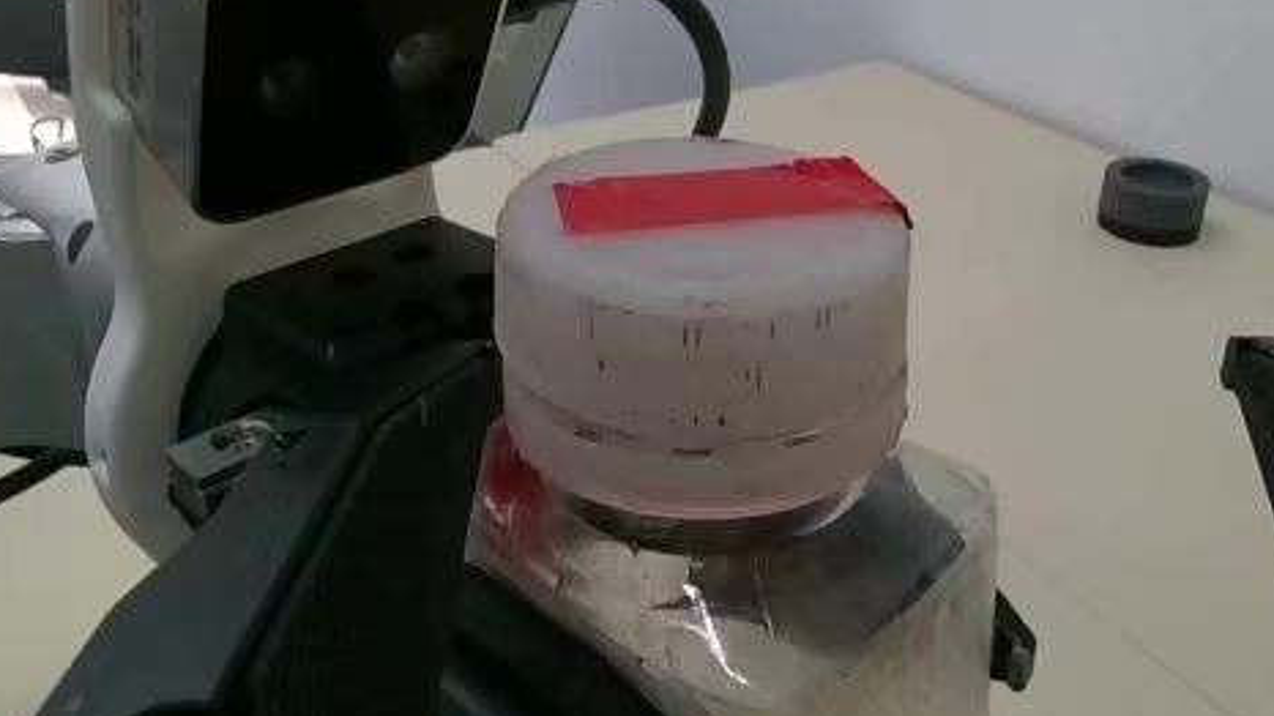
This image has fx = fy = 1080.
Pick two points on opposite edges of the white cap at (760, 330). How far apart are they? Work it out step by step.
True span: about 3.8 cm
Opposite edges: (496, 323), (906, 335)
Span in pixels = sqrt((906 - 496)^2 + (335 - 323)^2) = 410 px
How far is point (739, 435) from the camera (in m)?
0.092
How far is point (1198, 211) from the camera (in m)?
0.653
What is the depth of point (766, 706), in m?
0.093
